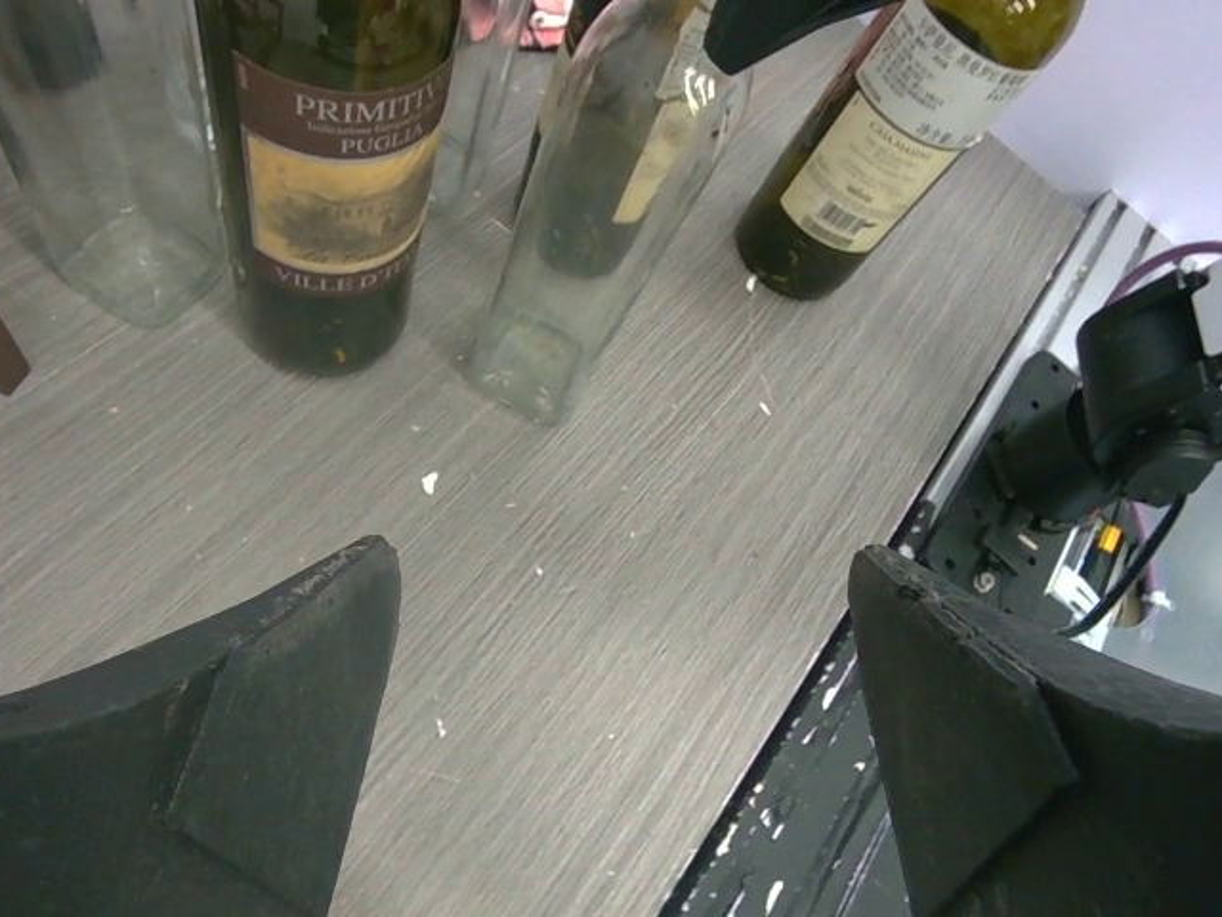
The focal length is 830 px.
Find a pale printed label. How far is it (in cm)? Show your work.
Location: (869, 172)
Edge pixels: (818, 147), (905, 209)
Span in the image = sqrt((905 - 818)^2 + (209 - 147)^2) = 107 px
True span: about 5.4 cm
Depth = focal length * true span / span in the image = 830 * 5.4 / 107 = 41.9 cm
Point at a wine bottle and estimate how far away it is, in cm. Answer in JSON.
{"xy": [948, 58], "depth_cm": 34.2}
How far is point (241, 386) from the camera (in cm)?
36.1
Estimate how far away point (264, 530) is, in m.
0.340
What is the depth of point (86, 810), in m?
0.065
